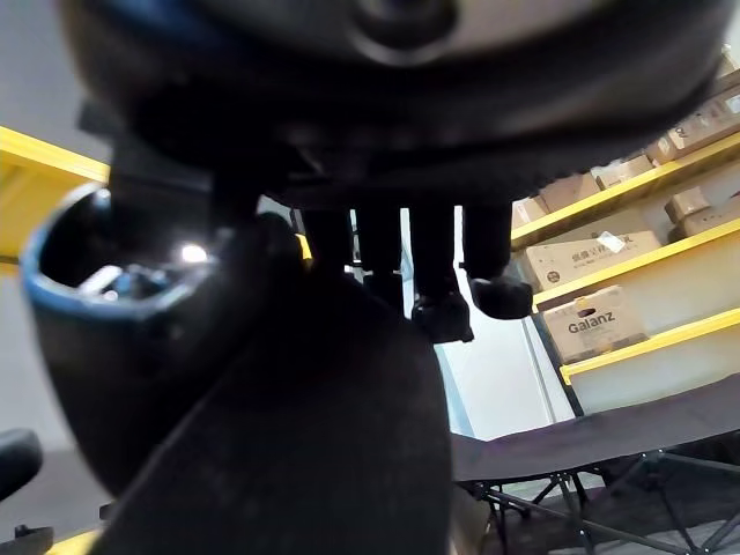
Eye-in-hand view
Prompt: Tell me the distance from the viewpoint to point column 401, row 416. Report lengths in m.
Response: Estimated at 0.062 m.

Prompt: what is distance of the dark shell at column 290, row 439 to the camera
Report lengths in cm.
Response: It's 5.0 cm away.

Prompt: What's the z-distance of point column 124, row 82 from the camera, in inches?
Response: That's 1.9 in.

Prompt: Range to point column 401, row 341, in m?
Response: It's 0.072 m away.

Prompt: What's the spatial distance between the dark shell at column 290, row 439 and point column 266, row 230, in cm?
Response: About 3.8 cm.

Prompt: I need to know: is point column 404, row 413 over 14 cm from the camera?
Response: Nope

